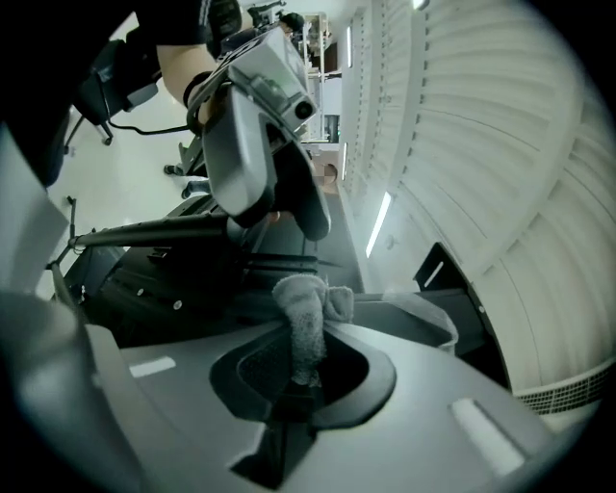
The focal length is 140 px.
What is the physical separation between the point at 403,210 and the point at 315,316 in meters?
2.419

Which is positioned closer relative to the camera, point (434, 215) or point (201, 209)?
point (201, 209)

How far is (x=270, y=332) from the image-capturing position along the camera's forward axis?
0.078 metres

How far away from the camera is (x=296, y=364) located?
0.258ft

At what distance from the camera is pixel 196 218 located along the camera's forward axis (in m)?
0.177

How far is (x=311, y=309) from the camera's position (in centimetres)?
9.7

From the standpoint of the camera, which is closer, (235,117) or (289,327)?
(235,117)

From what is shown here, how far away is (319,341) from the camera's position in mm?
80

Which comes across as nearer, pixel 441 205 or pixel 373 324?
pixel 373 324

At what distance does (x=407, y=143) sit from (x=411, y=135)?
0.134 metres

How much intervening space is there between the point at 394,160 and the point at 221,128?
247.0cm

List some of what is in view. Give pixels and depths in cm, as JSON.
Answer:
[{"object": "cloth", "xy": [306, 317], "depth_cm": 9.3}]

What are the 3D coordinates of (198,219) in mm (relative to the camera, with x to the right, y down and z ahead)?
(-157, -38, 176)

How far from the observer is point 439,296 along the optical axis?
0.402 ft

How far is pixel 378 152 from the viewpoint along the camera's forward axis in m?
2.624

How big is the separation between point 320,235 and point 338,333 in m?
0.076

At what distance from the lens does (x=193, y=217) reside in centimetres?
17.9

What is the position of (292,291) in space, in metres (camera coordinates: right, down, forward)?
(-0.013, 0.034, 0.106)
